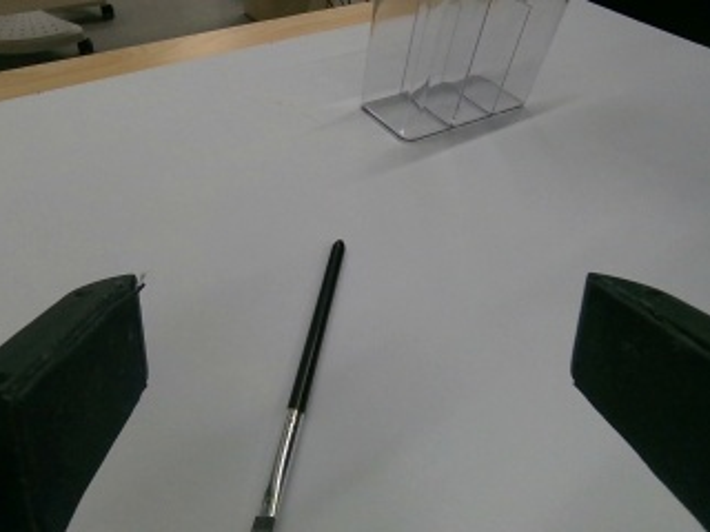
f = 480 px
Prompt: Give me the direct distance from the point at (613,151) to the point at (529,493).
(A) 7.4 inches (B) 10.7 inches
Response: B

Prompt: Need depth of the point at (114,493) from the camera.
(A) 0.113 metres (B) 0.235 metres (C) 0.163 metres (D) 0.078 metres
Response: C

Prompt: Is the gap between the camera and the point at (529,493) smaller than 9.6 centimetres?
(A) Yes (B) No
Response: B

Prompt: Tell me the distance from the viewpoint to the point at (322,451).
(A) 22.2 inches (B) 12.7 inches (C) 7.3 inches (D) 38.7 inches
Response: C

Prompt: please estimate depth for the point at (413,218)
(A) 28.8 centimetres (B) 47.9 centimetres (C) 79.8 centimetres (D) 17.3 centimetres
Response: A

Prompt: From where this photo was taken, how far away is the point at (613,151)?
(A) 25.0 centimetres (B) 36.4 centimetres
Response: B

